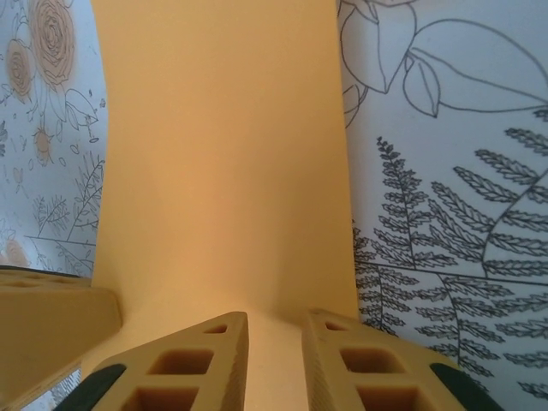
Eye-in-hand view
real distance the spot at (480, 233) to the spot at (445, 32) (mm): 38
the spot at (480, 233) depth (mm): 64
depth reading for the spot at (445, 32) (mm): 61
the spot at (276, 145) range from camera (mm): 86
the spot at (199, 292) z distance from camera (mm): 113
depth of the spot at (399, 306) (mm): 77
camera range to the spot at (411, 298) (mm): 75
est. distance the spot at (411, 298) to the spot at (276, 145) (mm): 48
